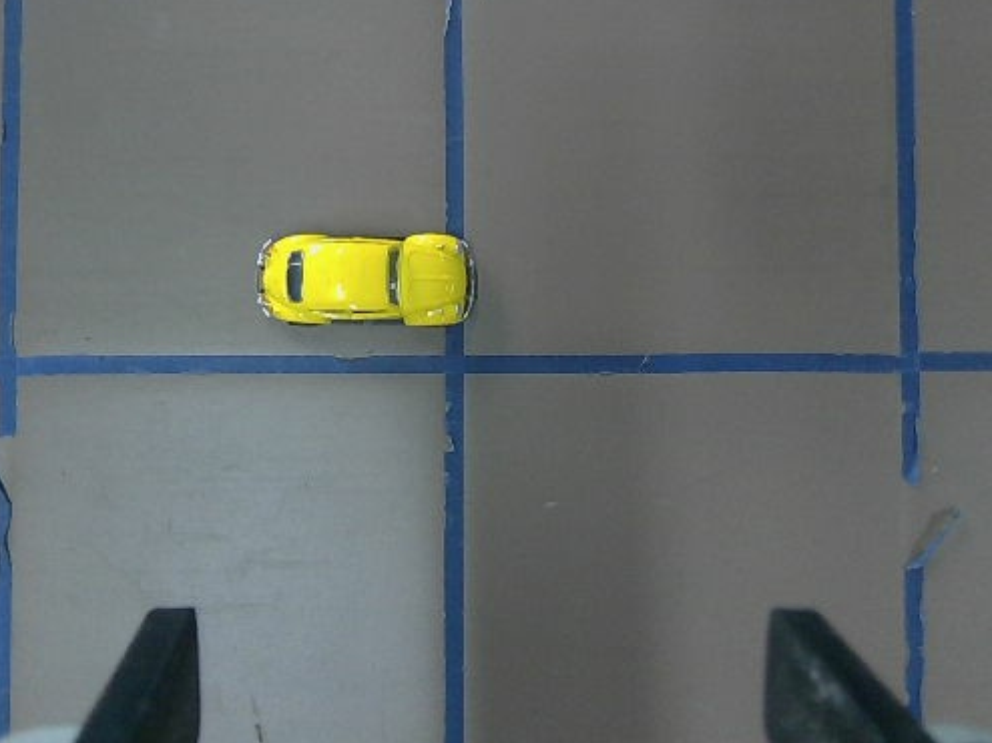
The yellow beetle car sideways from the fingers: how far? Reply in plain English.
Looks like 0.005 m to the left.

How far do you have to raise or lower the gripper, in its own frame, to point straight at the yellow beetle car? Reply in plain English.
0.032 m up relative to the gripper axis.

